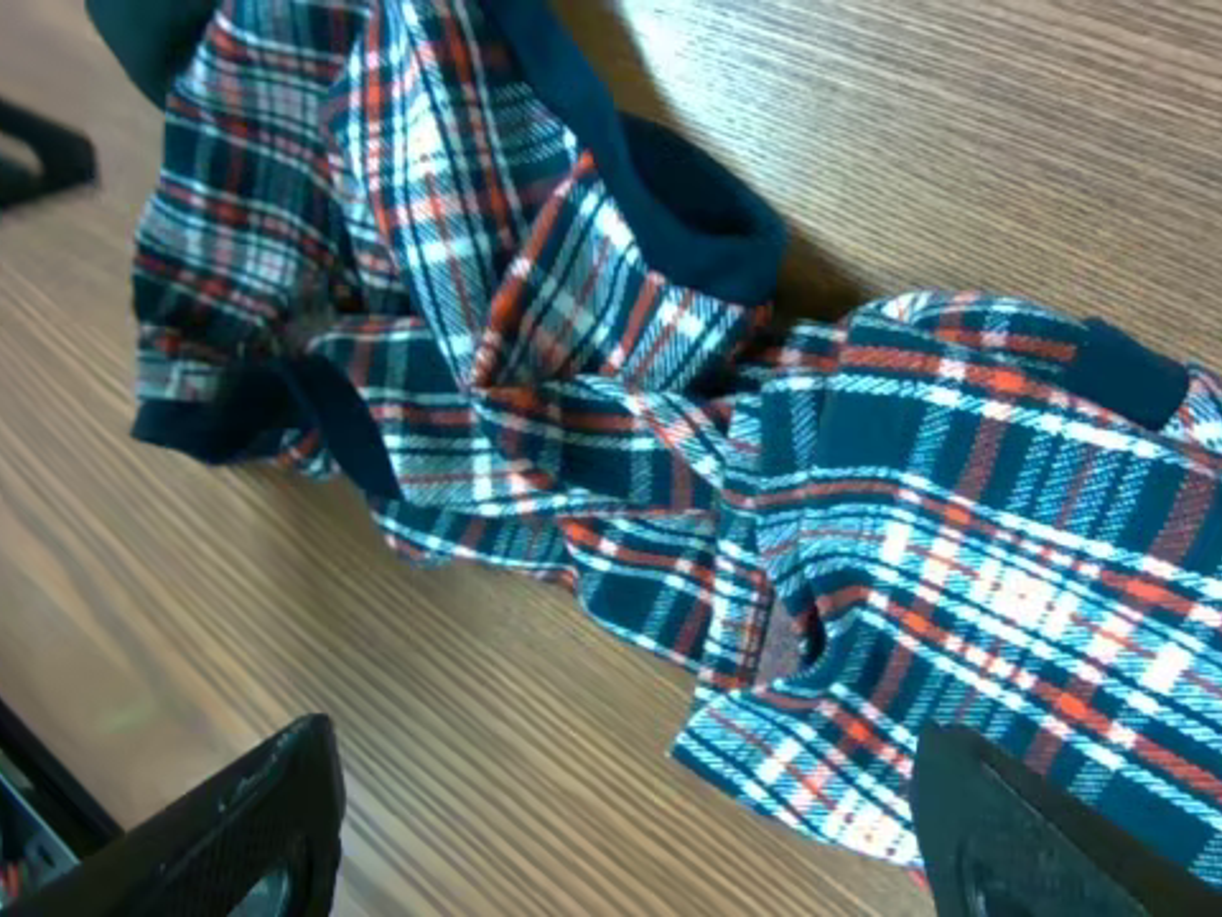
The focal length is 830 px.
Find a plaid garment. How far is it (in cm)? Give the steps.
Pixel: (775, 533)
Edge pixels: (689, 765), (921, 294)
Size in the image = √((921 − 689)² + (765 − 294)²) = 525 px
Actual size ≈ 14.6 cm
Depth = focal length × actual size / size in the image = 830 × 14.6 / 525 = 23.1 cm
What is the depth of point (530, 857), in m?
0.318
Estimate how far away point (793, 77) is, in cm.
25.2
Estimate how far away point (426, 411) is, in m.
0.259
